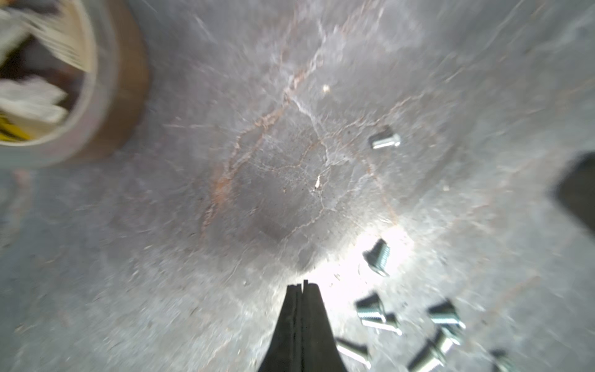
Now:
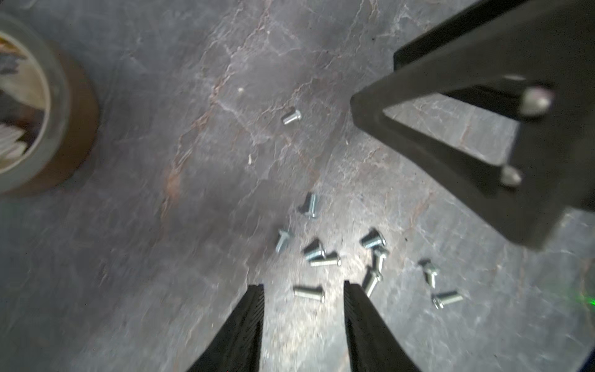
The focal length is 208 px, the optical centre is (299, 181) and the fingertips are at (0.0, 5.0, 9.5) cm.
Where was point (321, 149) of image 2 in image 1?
[411, 189]
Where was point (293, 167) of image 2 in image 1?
[368, 204]
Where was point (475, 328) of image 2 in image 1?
out of view
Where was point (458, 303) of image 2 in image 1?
out of view
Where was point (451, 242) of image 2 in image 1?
[540, 340]
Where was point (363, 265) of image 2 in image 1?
[422, 336]
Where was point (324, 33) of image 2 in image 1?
[458, 28]
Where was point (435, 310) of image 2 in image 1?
out of view
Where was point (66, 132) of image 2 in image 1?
[110, 106]
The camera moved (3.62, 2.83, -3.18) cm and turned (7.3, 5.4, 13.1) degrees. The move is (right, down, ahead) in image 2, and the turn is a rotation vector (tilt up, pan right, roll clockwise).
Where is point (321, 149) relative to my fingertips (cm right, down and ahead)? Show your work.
In image 1: (411, 189)
Lens distortion: small
With the camera's turn undone = (411, 189) rotated by (-7.3, -5.4, -13.1) degrees = (389, 192)
Parallax in x = 389 - 321 = 68 px
Pixels from centre = 389 - 299 = 90 px
Depth = (focal length * move right - pixels from centre * move ahead) / parallax = (208 * 3.62 - 90 * (-3.18)) / 68 = (752.96 - (-286.2)) / 68 = 1039.16 / 68 = 15.3 cm
Right of the camera: about 1.6 cm
Down from the camera: about -2.2 cm
From the fingertips = (right, down, depth) - fingertips = (1.6, -2.2, 15.3) - (0.0, 5.0, 9.5) = (1.6, -7.2, 5.8) cm
Between the fingers? no
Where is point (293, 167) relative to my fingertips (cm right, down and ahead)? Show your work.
In image 1: (368, 204)
Lens distortion: small
With the camera's turn undone = (368, 204) rotated by (-7.3, -5.4, -13.1) degrees = (354, 216)
Parallax in x = 354 - 293 = 61 px
Pixels from centre = 354 - 299 = 55 px
Depth = (focal length * move right - pixels from centre * move ahead) / parallax = (208 * 3.62 - 55 * (-3.18)) / 61 = (752.96 - (-174.9)) / 61 = 927.86 / 61 = 15.2 cm
Right of the camera = (x - centre x) * depth / focal length = (293 - 299) * 15.2 / 208 = -0.4 cm
Down from the camera = (y - centre y) * depth / focal length = (167 - 181) * 15.2 / 208 = -1.0 cm
From the fingertips = (right, down, depth) - fingertips = (-0.4, -1.0, 15.2) - (0.0, 5.0, 9.5) = (-0.4, -6.0, 5.7) cm
Between the fingers? no
